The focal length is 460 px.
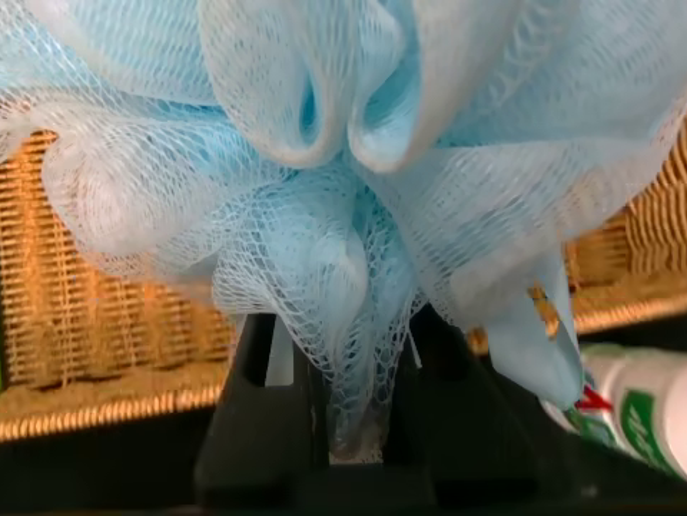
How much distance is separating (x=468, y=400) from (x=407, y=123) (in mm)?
46

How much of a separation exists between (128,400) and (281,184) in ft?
0.450

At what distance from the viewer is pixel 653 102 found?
8.5 centimetres

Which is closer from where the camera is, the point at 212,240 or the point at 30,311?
the point at 212,240

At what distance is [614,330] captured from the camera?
0.290 metres

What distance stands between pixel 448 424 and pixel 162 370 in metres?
0.206

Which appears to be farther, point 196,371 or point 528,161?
point 196,371

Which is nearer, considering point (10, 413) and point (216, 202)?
point (216, 202)

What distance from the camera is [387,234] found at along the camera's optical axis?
0.088m

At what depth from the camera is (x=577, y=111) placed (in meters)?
0.083

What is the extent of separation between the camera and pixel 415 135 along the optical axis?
0.244 ft

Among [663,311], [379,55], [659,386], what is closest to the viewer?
[379,55]

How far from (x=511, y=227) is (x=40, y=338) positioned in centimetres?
25.0

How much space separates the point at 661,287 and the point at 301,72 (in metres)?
0.239

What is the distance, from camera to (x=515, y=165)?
3.15 inches

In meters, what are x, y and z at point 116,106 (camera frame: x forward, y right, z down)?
(0.082, -0.042, -0.028)

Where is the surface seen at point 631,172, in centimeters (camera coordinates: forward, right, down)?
(8.7, 5.1, -1.5)

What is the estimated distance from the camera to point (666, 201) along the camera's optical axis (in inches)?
10.50

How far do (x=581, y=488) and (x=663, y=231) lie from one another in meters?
0.153

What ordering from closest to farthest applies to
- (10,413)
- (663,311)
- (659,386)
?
1. (10,413)
2. (659,386)
3. (663,311)

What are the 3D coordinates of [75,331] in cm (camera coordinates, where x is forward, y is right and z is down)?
(23.9, -14.7, 4.1)

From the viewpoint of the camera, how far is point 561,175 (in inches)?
3.24

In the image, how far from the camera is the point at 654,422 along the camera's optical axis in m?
0.195
